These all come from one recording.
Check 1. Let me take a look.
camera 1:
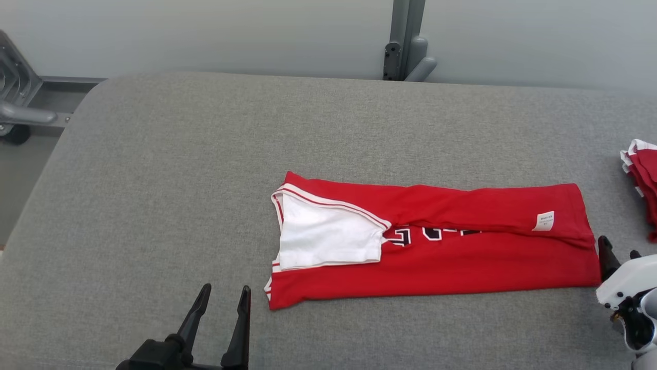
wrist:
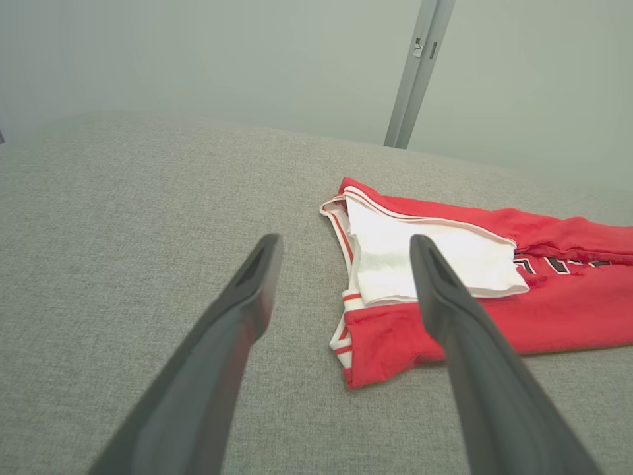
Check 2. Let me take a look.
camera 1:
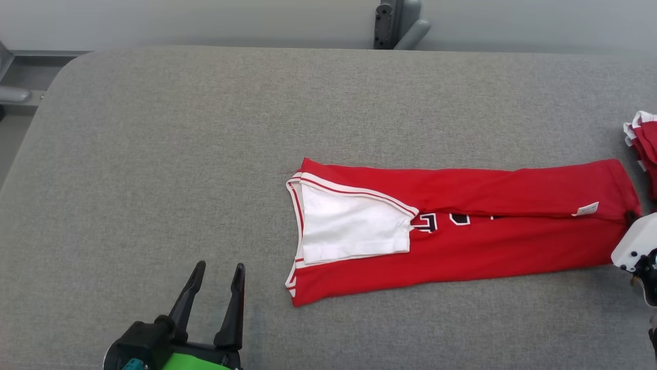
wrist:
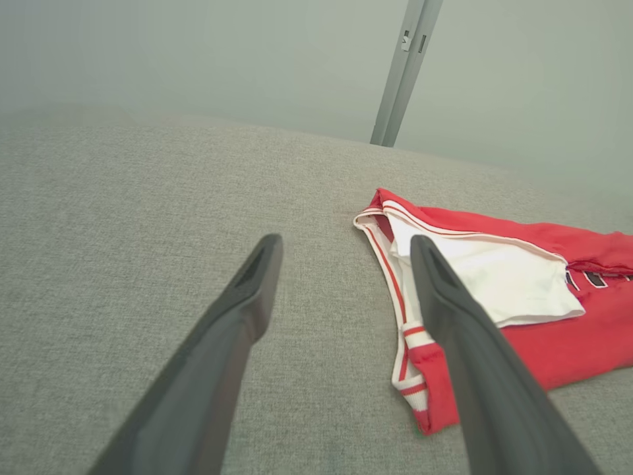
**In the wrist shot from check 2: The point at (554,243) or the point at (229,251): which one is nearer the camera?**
the point at (229,251)

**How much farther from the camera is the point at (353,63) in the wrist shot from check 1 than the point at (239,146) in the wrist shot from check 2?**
32.9 cm

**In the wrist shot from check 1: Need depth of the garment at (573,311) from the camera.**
about 25.0 cm

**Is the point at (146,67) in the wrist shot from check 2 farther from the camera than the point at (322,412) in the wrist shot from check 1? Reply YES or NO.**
YES

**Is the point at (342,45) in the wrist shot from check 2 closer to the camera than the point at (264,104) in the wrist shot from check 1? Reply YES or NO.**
YES

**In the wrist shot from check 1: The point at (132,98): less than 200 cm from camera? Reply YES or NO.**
YES

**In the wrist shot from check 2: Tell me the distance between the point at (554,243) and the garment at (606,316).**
about 7.8 cm

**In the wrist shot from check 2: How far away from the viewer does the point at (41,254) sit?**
about 21.9 cm

